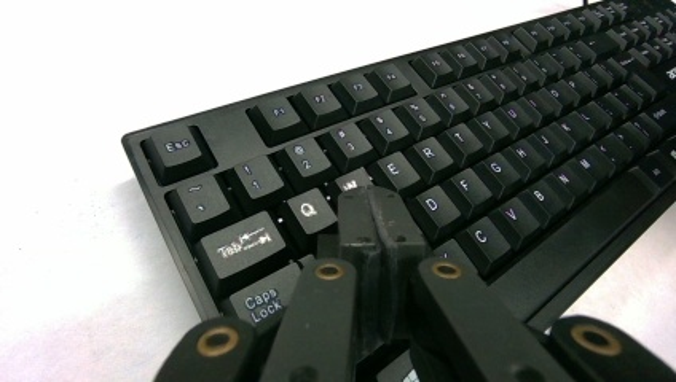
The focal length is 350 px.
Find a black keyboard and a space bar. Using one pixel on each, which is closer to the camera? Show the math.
Black keyboard: pixel (510, 123), depth: about 15.5 cm
Space bar: pixel (528, 284), depth: about 11.7 cm
Depths: 11.7 < 15.5
Closer to the camera: space bar
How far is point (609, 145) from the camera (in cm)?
16.4
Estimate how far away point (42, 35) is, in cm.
14.8
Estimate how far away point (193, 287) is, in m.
0.095
